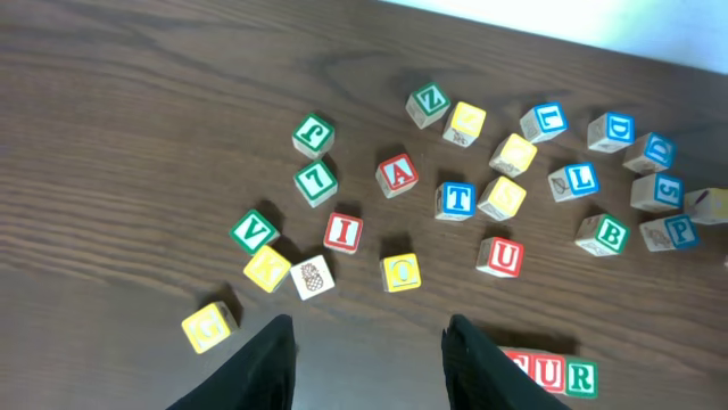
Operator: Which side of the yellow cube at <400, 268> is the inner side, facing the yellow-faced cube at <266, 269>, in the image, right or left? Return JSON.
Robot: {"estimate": "left"}
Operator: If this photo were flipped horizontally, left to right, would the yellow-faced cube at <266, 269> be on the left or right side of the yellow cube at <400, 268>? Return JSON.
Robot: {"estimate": "right"}
